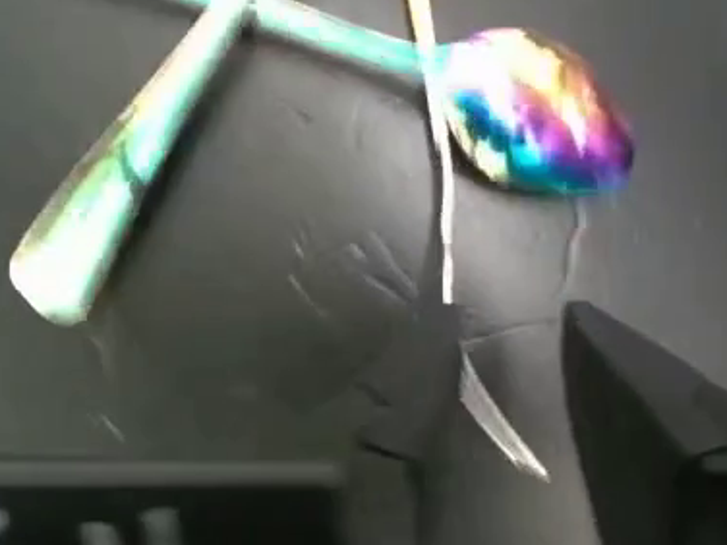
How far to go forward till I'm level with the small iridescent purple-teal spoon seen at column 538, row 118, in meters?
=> Roughly 0.051 m ahead of the tips.
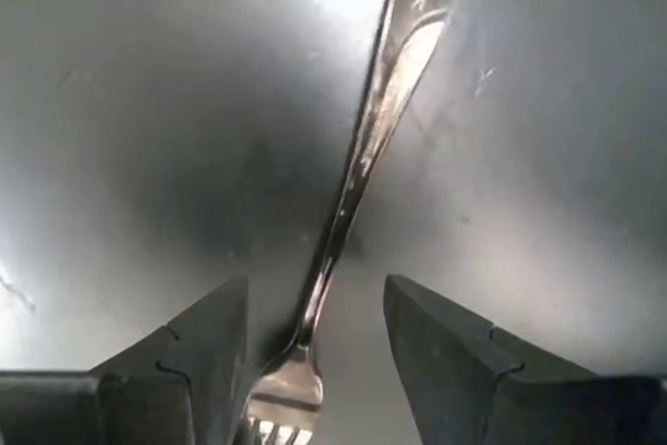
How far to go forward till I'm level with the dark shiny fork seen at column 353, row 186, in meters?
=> Roughly 0.016 m ahead of the tips.
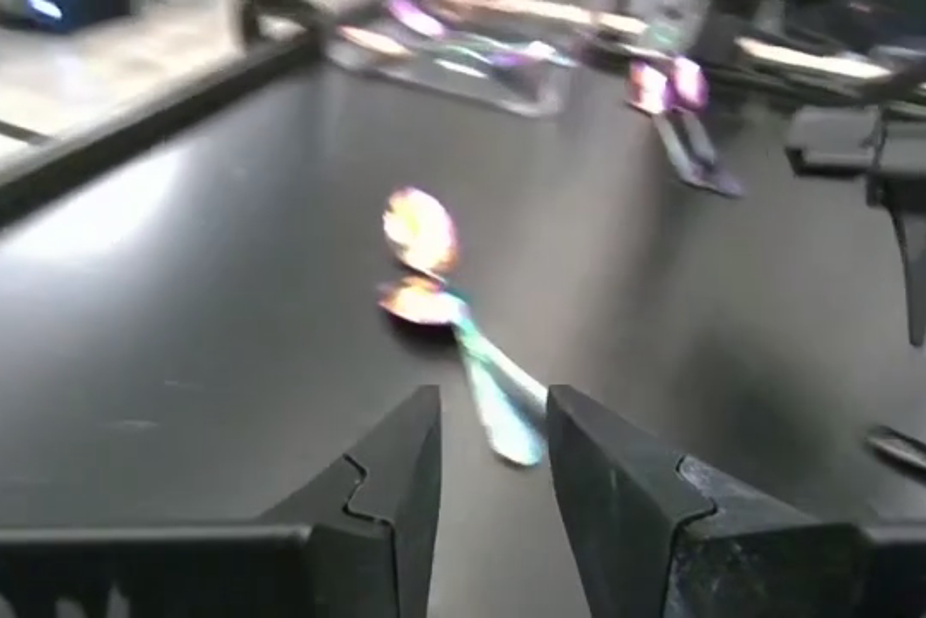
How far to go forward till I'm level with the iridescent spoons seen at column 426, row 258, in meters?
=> Roughly 0.196 m ahead of the tips.
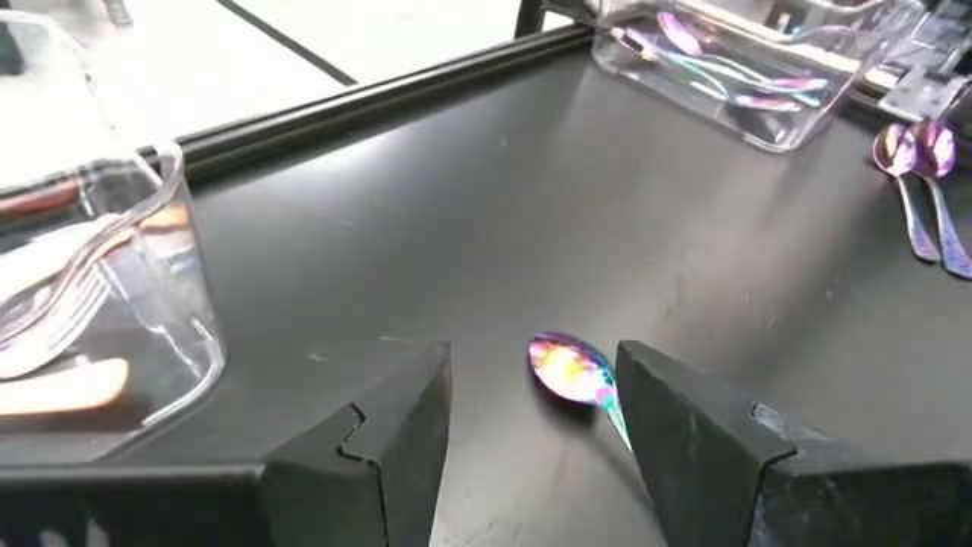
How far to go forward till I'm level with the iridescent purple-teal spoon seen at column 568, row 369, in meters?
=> Roughly 0.118 m ahead of the tips.
